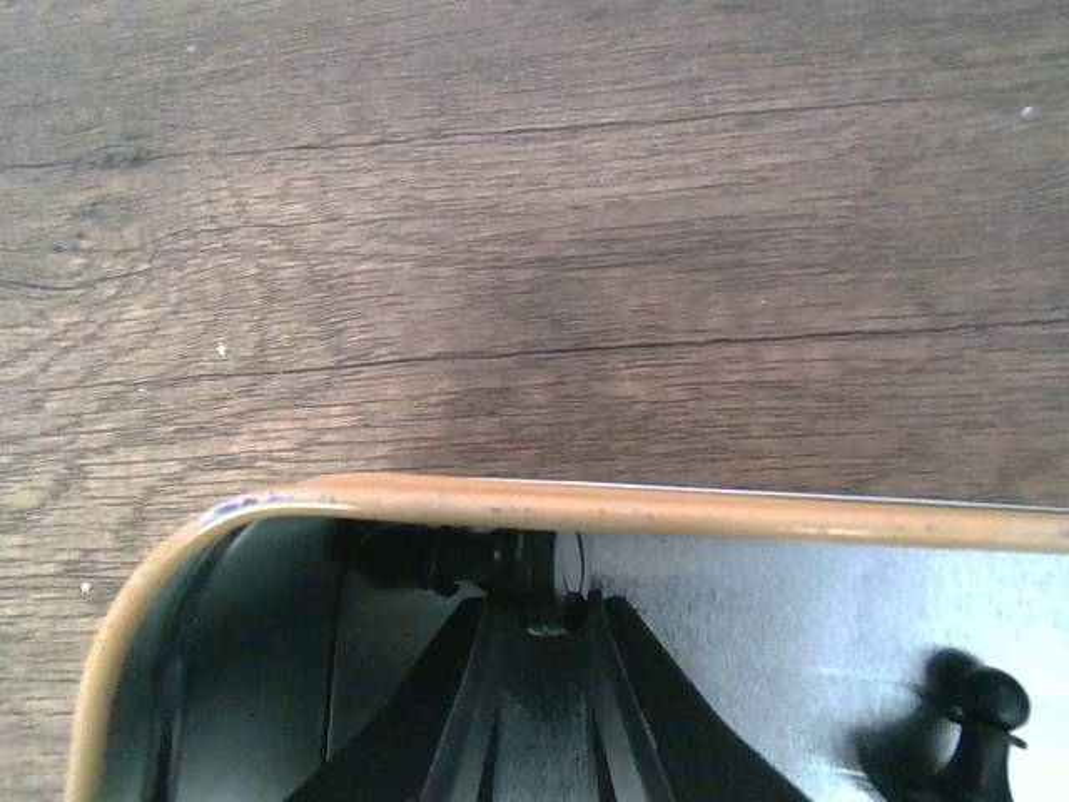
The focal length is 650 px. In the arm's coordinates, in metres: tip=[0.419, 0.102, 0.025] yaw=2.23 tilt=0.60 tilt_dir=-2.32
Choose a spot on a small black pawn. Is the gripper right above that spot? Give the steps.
Small black pawn: pixel (989, 697)
Where the gripper would land: (542, 636)
Offset right in the image ~ 0.060 m
Offset up in the image ~ -0.007 m
Image right, in the arm's axes = (cos(yaw), sin(yaw)) = (cos(2.23), sin(2.23)) = (-0.612, 0.790)
Image up, in the arm's axes = (-sin(yaw), cos(yaw)) = (-0.790, -0.612)
Move = offset right * image right + offset up * image up = 0.060 * (-0.612, 0.790) + (-0.007) * (-0.790, -0.612) = (-0.031, 0.052) m
Goal = tip + move = (0.419, 0.102) + (-0.031, 0.052) = (0.388, 0.154) m
Length of the move = sqrt((-0.031)**2 + 0.052**2) = 0.061 m
Lined up (within 0.02 m)? 0.061 >= 0.02, so no
